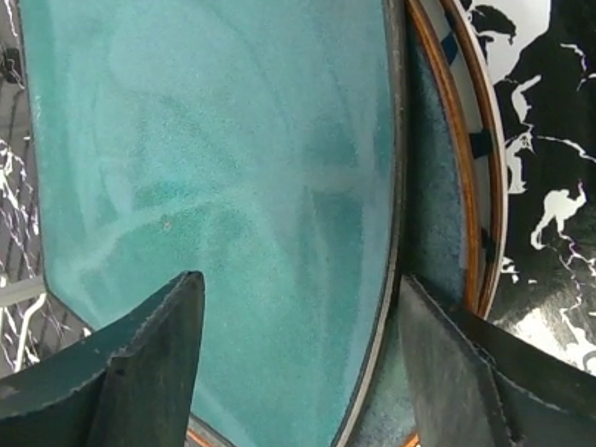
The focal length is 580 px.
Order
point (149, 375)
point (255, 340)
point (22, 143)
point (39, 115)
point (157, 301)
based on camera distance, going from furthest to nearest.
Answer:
point (22, 143), point (39, 115), point (255, 340), point (157, 301), point (149, 375)

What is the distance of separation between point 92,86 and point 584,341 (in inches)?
7.24

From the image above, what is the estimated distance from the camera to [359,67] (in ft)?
0.42

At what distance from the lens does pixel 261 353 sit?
0.600 feet

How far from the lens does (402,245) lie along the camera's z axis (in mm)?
138

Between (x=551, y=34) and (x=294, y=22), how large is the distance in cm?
7.5

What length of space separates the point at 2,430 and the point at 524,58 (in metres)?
0.16

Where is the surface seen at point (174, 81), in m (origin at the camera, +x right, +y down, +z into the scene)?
(-0.037, -0.043, 0.174)

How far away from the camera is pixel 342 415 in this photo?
16.6 cm

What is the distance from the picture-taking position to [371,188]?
0.449 feet

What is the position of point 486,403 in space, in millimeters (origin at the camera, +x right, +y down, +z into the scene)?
(26, 24, 79)

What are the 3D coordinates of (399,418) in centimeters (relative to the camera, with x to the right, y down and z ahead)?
(2.7, 5.3, 15.6)

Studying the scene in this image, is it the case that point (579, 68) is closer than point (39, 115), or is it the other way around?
point (579, 68)

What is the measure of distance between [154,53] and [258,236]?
0.214 feet

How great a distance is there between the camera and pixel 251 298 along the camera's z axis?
179 millimetres

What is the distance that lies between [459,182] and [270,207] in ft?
0.19

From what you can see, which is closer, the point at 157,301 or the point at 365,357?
the point at 157,301

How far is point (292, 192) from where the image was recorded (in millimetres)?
156

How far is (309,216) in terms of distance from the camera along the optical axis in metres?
0.15

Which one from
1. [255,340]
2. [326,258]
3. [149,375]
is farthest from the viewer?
[255,340]

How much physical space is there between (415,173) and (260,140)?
0.155 ft

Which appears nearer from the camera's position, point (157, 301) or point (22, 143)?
point (157, 301)

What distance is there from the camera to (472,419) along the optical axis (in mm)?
85
